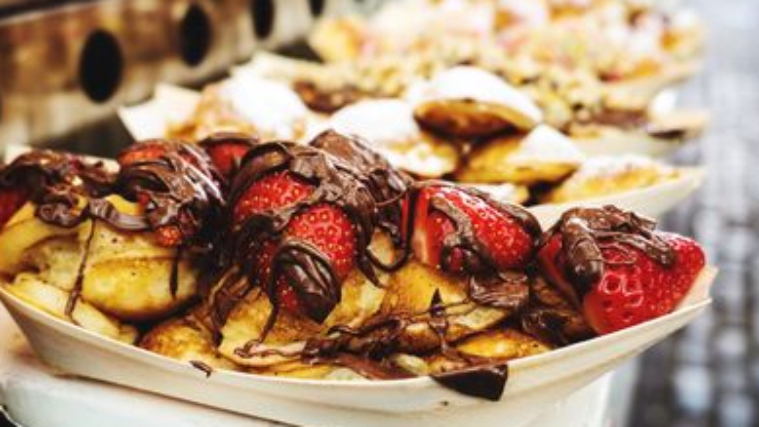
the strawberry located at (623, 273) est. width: 1.4 in.
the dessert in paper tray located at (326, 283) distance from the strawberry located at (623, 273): 2.7 in.
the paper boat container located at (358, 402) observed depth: 13.1 in.
